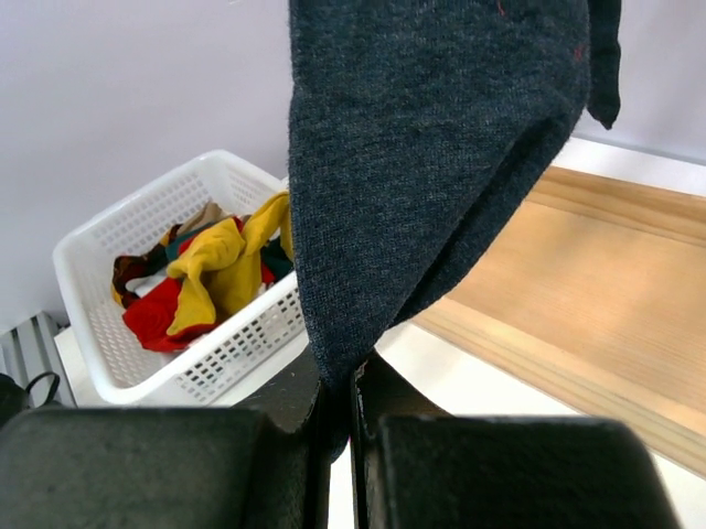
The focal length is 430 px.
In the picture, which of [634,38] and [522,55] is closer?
[522,55]

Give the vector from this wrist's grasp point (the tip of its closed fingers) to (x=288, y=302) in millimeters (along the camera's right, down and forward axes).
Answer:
(-59, 14, 275)

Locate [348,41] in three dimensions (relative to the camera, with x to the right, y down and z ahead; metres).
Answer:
(-0.001, -0.046, 0.087)

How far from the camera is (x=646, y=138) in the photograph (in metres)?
0.561

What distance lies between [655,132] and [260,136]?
1.949ft

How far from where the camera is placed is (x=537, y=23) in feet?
0.314

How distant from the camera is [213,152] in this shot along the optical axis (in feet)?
2.064

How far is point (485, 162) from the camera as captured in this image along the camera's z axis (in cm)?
9.5

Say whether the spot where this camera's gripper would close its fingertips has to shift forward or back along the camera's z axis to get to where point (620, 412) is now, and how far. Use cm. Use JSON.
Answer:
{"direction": "forward", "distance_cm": 16.3}

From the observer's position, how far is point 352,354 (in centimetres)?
9.4

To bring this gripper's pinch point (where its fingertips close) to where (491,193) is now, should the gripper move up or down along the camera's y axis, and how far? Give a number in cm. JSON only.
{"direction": "up", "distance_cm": 3.8}

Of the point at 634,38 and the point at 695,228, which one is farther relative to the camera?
the point at 634,38

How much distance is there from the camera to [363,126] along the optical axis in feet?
0.291

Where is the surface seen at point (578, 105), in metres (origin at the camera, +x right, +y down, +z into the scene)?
(0.056, -0.040, 0.106)

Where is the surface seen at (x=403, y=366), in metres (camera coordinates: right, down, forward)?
(0.049, 0.096, 0.421)

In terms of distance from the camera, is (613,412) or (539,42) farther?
(613,412)

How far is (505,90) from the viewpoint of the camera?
0.094 m

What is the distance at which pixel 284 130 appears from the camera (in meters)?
0.785

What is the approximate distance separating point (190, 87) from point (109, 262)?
0.289 meters

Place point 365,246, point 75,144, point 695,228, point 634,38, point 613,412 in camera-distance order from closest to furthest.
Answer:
point 365,246
point 613,412
point 695,228
point 634,38
point 75,144

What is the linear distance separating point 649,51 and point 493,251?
0.301m

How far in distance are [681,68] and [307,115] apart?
0.588m

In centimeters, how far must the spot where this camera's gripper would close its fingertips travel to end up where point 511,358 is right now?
26.3

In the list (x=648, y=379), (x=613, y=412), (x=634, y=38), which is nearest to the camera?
(x=613, y=412)

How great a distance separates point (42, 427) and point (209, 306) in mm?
409

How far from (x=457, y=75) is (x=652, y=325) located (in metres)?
0.387

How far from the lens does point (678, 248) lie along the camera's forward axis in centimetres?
42.6
